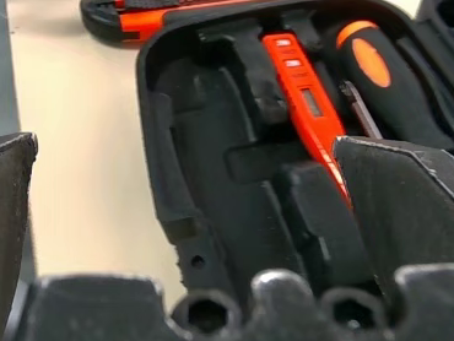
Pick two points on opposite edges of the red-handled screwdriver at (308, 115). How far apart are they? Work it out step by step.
Real span ≈ 2.1 cm
Opposite edges: (293, 123), (332, 104)
Apparent span = sqrt((332 - 293)^2 + (123 - 104)^2) = 43 px
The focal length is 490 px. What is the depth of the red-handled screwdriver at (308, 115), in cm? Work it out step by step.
Depth = focal length * real span / apparent span = 490 * 2.1 / 43 = 23.9 cm
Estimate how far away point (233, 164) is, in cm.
22.2
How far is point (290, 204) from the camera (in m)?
0.20
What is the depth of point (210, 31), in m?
0.25
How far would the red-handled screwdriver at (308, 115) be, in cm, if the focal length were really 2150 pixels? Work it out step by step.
Depth = focal length * real span / apparent span = 2150 * 2.1 / 43 = 105.0 cm
